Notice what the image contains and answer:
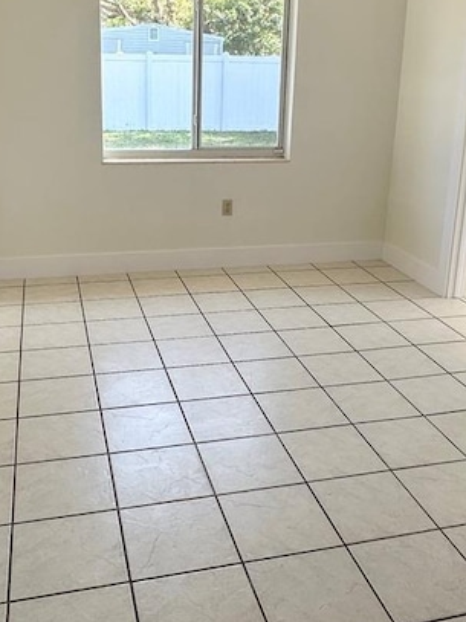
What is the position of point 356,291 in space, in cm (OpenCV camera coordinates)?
(82, -15, 443)

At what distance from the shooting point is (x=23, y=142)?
4.15 m

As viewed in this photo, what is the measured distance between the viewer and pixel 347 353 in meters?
3.53

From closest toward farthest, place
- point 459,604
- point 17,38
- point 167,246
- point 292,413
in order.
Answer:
point 459,604
point 292,413
point 17,38
point 167,246

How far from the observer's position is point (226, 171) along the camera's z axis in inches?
180

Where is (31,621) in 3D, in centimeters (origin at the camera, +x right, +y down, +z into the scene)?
(-54, 82, 190)

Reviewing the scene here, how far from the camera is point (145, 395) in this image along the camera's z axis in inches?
121

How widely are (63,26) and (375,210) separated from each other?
2541mm

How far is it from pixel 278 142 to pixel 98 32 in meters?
1.45

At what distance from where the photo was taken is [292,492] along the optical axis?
245 centimetres

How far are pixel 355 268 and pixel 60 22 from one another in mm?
2618

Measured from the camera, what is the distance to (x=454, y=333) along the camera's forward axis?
3800 mm

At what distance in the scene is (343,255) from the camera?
502 centimetres

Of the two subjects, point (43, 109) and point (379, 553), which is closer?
point (379, 553)

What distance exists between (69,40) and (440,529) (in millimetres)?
3396

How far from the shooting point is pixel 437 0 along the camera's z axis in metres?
4.11

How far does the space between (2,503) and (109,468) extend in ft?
1.27

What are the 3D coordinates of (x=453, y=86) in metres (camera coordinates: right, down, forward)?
(1.37, -1.40, 4.03)

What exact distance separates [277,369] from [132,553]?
1.38m

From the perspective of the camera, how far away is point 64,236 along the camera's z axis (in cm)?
445

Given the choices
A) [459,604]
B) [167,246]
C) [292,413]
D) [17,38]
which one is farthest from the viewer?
[167,246]

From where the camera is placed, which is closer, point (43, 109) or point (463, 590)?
point (463, 590)

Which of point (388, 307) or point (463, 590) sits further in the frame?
point (388, 307)
